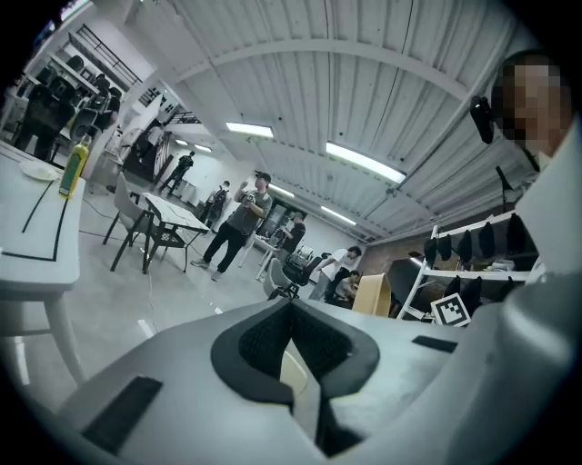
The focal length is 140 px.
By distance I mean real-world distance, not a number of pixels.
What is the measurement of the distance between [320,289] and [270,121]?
3.448 m

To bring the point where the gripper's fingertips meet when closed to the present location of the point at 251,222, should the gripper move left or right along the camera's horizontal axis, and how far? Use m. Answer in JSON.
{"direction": "left", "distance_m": 0.564}

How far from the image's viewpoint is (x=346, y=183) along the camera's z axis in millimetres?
3188

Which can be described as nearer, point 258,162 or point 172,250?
point 172,250

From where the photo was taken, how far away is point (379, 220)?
376.4 centimetres

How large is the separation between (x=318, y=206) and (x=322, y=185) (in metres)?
0.869

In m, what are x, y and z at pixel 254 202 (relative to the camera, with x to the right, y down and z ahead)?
(-0.491, -0.409, 1.800)

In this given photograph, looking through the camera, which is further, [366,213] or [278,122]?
[366,213]

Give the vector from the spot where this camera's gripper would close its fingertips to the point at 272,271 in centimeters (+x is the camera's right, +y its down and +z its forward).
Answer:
(-18.9, 33.5, 122.4)

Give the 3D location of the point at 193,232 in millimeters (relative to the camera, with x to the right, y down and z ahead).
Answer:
(-2427, -5, 3020)

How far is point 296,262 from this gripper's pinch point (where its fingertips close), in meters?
4.416

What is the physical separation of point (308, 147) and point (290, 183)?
219.1 centimetres

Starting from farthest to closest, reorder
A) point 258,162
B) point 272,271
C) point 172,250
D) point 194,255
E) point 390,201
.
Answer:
1. point 258,162
2. point 390,201
3. point 194,255
4. point 172,250
5. point 272,271

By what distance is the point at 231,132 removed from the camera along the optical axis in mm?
3230

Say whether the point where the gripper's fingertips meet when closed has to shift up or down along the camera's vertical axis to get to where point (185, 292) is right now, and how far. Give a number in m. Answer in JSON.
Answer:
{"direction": "down", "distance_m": 0.600}

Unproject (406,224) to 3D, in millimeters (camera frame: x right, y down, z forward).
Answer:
(3110, -201, 3034)

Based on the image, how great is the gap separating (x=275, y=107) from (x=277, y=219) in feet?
11.011

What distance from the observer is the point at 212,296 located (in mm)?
1449

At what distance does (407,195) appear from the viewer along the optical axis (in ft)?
7.328

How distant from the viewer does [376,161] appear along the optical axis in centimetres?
159.3

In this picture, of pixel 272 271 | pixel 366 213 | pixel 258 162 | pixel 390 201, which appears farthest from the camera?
pixel 258 162

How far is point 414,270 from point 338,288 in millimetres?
1455

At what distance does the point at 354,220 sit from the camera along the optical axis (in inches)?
163.65

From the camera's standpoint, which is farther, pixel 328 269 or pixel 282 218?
pixel 282 218

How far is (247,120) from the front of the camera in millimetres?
2584

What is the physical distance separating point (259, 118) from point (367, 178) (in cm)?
262.0

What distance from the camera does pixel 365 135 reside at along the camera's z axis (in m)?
1.702
